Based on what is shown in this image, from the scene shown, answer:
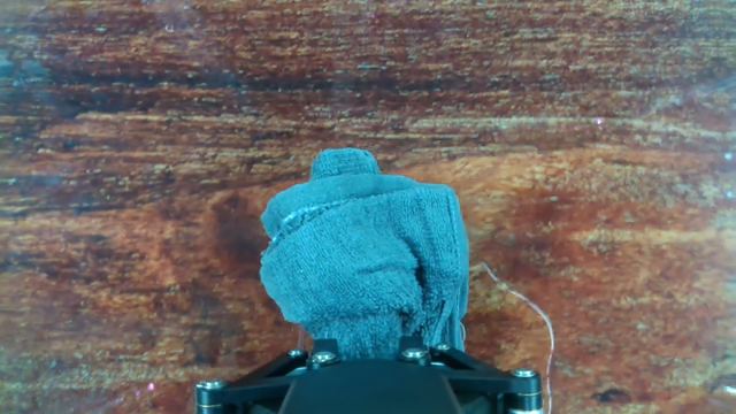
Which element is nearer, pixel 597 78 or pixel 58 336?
pixel 58 336

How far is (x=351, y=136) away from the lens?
310mm

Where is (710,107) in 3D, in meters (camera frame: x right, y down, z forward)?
(0.206, -0.065, 0.317)

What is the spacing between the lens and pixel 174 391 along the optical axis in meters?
0.295

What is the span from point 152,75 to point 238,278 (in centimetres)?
13.2

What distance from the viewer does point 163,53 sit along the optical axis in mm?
312

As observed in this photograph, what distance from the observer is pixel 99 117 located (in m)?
0.308

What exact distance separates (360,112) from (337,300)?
6.51 inches

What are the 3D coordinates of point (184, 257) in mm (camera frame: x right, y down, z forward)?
(-109, 25, 301)

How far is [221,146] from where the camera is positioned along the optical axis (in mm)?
308

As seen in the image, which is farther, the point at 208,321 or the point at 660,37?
the point at 660,37

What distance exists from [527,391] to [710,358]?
9.39 inches

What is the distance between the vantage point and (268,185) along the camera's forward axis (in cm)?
30.6

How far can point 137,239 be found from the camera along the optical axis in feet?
0.990

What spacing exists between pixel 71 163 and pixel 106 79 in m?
0.054

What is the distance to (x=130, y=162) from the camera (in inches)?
12.03

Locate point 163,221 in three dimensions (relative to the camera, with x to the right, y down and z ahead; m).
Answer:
(-0.121, 0.004, 0.303)

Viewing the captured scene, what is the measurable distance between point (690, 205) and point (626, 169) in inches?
1.72

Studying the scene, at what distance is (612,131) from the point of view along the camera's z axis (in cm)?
31.4

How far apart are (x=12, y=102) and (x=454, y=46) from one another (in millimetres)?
266

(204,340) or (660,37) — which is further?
(660,37)
